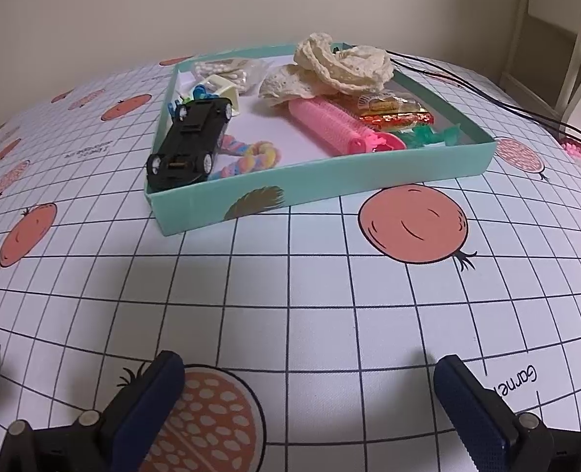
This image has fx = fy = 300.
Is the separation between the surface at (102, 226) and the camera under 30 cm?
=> yes
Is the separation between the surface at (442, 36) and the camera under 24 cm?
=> no
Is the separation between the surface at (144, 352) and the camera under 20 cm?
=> yes
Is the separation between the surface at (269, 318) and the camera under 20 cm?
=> yes
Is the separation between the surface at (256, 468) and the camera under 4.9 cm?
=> no
